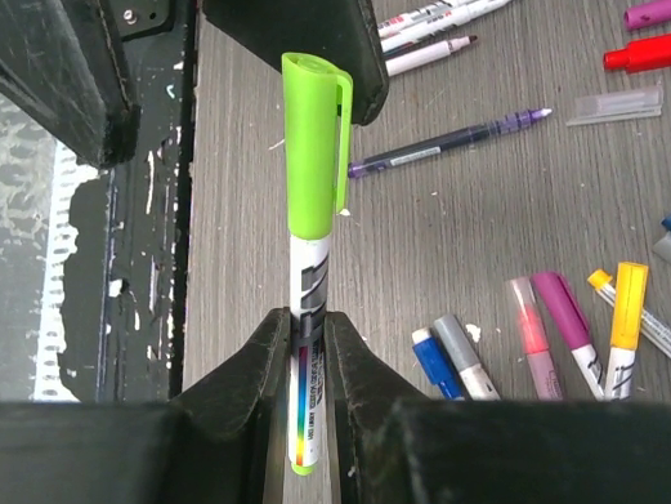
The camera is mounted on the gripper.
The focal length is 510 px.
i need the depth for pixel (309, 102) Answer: 104mm
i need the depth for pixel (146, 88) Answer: 396mm
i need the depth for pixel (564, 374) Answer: 260mm
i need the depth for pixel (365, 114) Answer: 125mm
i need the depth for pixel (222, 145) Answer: 361mm
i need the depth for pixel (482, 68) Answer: 305mm
